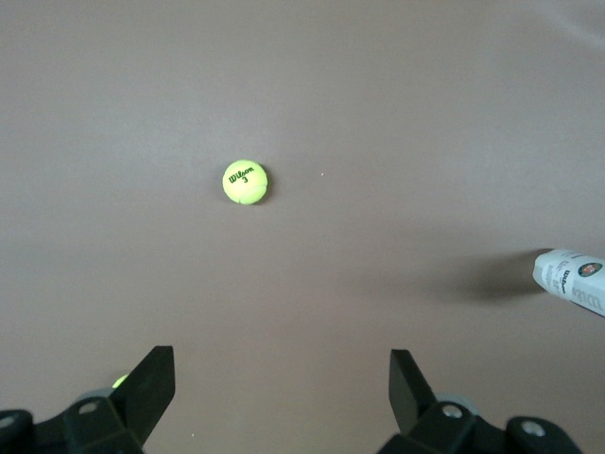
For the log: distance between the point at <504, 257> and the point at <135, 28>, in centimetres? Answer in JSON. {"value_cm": 71.0}
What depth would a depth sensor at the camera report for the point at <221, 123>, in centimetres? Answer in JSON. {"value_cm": 59.8}
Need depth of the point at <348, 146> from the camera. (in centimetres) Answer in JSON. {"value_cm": 59.5}
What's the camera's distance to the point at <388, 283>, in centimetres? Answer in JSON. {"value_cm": 62.1}
